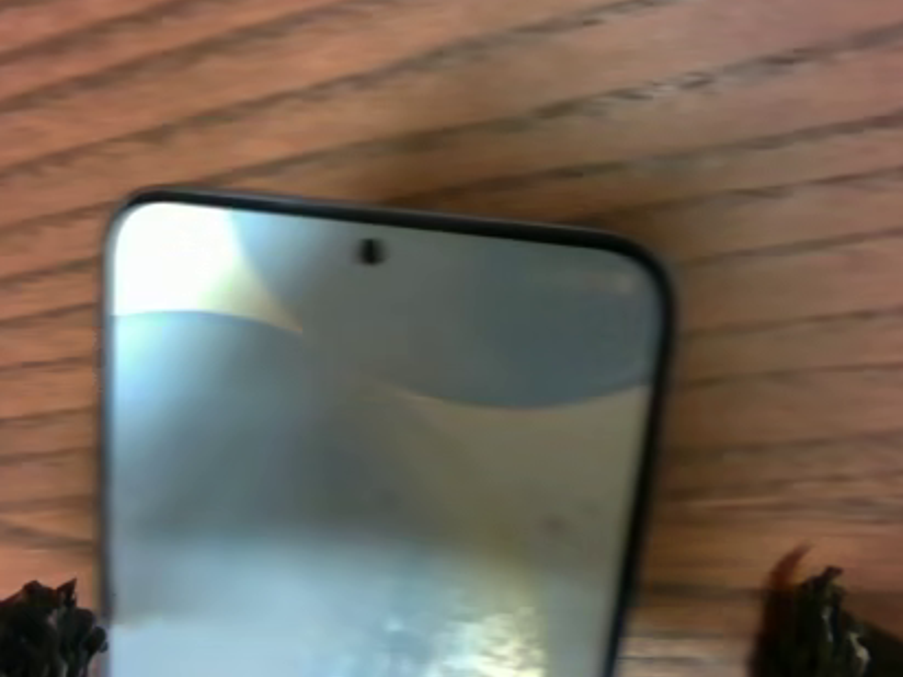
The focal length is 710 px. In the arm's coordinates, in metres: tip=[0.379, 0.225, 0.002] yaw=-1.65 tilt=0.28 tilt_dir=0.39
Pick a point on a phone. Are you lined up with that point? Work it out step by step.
Phone: at (386, 369)
Going straight down, the gripper lands at: (438, 614)
Error right in the picture ~ -0.008 m
Error up in the picture ~ 0.034 m
Picture right, in the arm's axes = (cos(yaw), sin(yaw)) = (cos(-1.65), sin(-1.65)) = (-0.079, -0.997)
Picture up, in the arm's axes = (-sin(yaw), cos(yaw)) = (0.997, -0.079)
Move = error right * picture right + error up * picture up = -0.008 * (-0.079, -0.997) + 0.034 * (0.997, -0.079) = (0.035, 0.005) m
Target = tip + move = (0.379, 0.225) + (0.035, 0.005) = (0.414, 0.230) m
Distance to move = sqrt(0.035**2 + 0.005**2) = 0.035 m
Lined up (within 0.02 m)? 0.035 >= 0.02, so no
